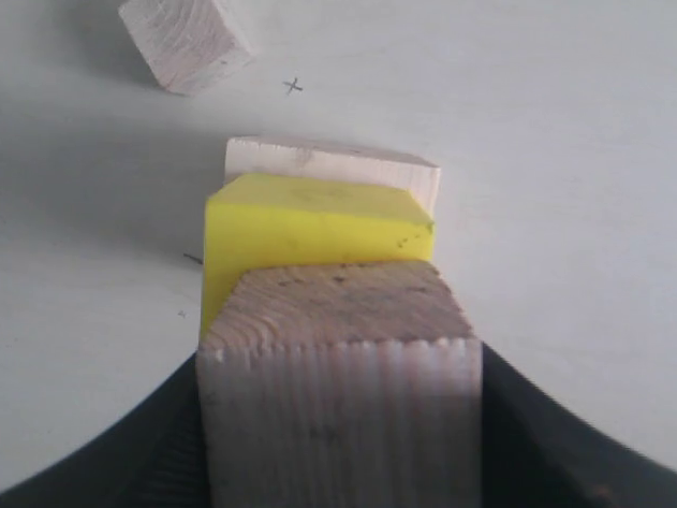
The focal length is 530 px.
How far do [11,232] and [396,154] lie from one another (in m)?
0.214

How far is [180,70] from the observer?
22.9 centimetres

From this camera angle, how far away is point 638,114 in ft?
0.859

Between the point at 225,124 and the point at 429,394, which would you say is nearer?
the point at 429,394

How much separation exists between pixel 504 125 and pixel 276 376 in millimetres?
218

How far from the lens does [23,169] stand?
0.284 m

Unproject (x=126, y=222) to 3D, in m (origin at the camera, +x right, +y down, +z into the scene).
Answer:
(-0.115, -0.017, 0.288)

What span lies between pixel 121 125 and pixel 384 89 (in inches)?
5.44

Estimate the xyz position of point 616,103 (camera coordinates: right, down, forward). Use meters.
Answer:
(0.137, -0.074, 0.261)

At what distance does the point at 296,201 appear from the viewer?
15.0 centimetres

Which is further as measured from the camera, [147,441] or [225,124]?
[225,124]

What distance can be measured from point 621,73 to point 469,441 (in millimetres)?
235

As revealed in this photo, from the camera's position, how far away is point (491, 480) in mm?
91

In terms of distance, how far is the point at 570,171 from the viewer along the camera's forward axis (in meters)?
0.270

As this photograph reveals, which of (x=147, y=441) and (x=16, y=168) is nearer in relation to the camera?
(x=147, y=441)

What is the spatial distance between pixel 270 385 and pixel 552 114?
0.229 m

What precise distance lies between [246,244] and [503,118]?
17.8 centimetres

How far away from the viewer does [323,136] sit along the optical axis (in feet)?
0.891

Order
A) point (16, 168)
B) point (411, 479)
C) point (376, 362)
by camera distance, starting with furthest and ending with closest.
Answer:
point (16, 168), point (376, 362), point (411, 479)

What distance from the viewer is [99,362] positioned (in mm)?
308

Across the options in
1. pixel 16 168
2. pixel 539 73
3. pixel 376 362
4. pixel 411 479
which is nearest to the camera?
pixel 411 479

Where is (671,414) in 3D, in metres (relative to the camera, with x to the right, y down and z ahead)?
(0.182, 0.087, 0.297)

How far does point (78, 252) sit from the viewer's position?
0.293 meters
